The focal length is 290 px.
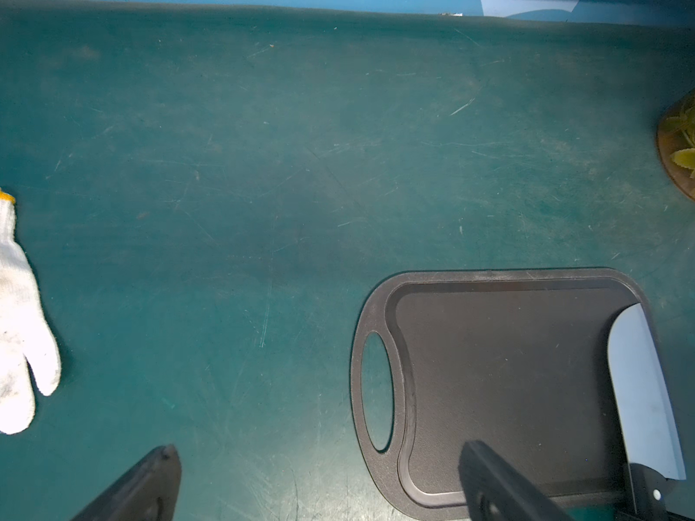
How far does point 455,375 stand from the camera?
277 millimetres

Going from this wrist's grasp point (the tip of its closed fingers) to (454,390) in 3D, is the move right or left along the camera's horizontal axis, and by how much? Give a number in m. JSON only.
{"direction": "right", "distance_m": 0.105}

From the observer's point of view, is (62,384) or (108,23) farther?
(108,23)

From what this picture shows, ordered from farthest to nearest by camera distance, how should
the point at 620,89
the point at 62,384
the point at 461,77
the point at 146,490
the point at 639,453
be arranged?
the point at 620,89
the point at 461,77
the point at 639,453
the point at 62,384
the point at 146,490

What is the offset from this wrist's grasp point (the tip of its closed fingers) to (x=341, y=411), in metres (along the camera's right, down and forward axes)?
(0.002, 0.070, 0.161)

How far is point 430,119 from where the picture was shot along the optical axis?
1.122 feet

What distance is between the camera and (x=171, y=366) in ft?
0.779

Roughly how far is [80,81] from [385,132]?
0.321 metres

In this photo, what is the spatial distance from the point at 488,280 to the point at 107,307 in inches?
14.18

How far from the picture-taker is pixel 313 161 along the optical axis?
0.306m

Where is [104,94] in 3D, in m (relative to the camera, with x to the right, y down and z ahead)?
(-0.250, -0.160, 0.287)

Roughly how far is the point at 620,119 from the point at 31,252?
0.640m

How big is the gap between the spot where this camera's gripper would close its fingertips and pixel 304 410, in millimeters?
173

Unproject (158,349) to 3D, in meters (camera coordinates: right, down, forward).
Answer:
(-0.166, 0.074, 0.239)

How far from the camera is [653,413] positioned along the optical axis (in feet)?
0.988

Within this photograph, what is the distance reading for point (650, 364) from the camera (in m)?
0.312

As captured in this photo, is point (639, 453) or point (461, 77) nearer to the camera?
point (639, 453)

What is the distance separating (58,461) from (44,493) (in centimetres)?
2.3

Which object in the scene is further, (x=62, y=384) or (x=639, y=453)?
(x=639, y=453)

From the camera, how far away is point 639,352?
0.313m

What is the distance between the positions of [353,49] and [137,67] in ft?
0.772

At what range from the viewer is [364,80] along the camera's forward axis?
341 millimetres

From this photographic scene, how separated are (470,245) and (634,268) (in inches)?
7.11

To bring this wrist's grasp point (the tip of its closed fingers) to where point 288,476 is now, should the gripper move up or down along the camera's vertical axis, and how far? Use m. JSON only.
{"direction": "down", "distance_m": 0.115}

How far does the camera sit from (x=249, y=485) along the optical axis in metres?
0.228

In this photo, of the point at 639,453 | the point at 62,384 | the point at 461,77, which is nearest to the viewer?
the point at 62,384

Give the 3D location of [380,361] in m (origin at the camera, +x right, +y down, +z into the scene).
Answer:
(0.029, 0.088, 0.269)
